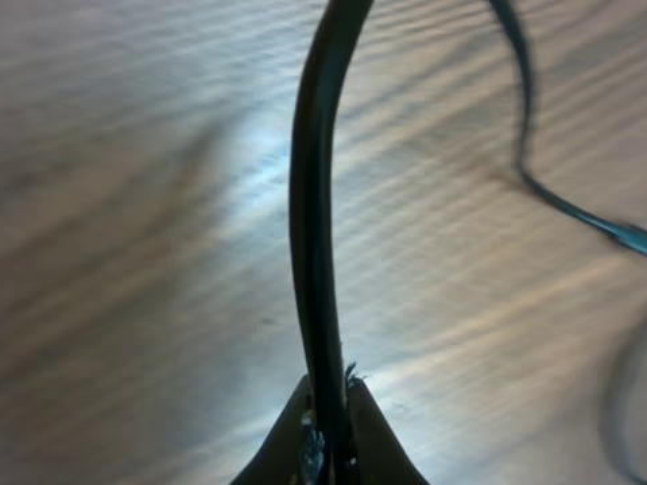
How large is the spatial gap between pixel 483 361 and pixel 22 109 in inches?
8.26

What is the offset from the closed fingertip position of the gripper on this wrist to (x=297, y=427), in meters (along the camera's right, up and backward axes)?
(-0.007, 0.005, 0.027)

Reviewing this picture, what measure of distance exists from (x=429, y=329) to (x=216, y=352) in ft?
0.30

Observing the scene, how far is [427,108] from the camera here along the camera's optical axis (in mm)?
179

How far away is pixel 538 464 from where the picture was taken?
22.5cm

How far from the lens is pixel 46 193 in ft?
0.49

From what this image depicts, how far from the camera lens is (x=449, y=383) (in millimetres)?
202

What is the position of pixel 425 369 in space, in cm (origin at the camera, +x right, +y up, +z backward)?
(4.7, -5.8, -19.8)

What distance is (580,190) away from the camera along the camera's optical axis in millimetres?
204

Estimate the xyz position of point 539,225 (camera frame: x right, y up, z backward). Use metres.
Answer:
(0.102, 0.008, -0.202)

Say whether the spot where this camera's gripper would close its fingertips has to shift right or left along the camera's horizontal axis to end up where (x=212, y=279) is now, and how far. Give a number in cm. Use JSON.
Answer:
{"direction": "left", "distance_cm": 4.5}

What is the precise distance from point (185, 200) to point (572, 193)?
17.4 centimetres

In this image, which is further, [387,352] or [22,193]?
[387,352]

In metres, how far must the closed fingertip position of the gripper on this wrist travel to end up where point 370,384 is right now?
0.10

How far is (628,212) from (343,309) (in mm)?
156

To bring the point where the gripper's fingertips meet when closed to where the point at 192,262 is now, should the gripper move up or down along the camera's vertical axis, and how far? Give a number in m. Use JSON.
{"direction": "up", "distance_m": 0.027}

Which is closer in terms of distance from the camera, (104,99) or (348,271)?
(104,99)

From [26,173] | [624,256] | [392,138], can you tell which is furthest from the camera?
[624,256]

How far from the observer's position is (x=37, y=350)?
0.514 ft

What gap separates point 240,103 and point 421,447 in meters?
0.17

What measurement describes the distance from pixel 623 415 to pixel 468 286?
13.3cm

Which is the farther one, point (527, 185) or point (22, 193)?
point (527, 185)

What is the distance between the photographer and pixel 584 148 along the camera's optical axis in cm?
20.2

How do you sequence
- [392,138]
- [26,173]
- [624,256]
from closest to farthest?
[26,173]
[392,138]
[624,256]

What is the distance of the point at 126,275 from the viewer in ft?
0.53

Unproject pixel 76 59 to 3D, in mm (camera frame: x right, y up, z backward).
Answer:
(-81, 60, -146)

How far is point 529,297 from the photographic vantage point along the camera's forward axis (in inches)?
8.13
